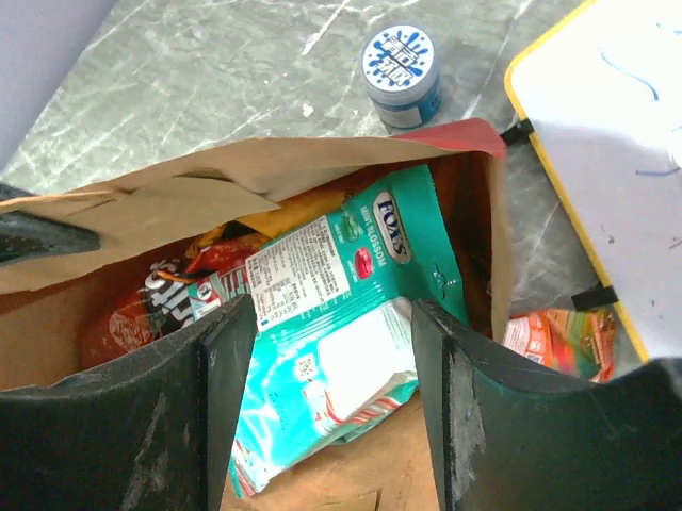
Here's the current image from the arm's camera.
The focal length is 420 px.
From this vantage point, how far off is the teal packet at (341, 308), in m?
0.223

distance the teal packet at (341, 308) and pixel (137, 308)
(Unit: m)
0.142

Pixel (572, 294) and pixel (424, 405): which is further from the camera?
pixel (572, 294)

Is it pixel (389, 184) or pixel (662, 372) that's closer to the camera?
pixel (662, 372)

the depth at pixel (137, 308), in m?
0.271

